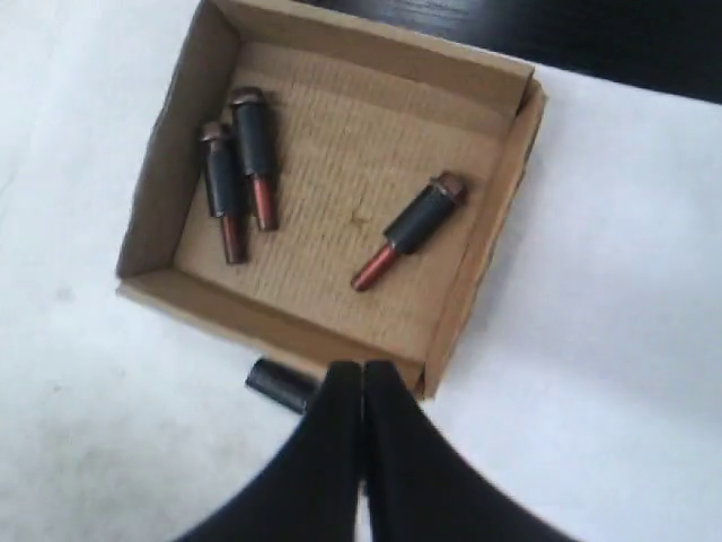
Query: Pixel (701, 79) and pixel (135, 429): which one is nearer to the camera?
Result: pixel (701, 79)
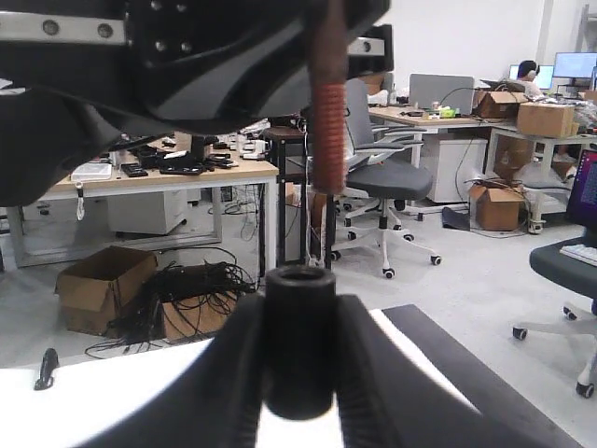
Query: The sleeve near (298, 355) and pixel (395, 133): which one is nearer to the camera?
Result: sleeve near (298, 355)
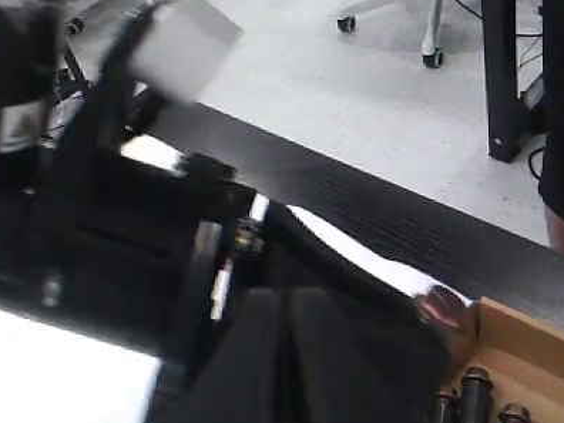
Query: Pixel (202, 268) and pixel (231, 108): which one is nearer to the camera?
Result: pixel (202, 268)
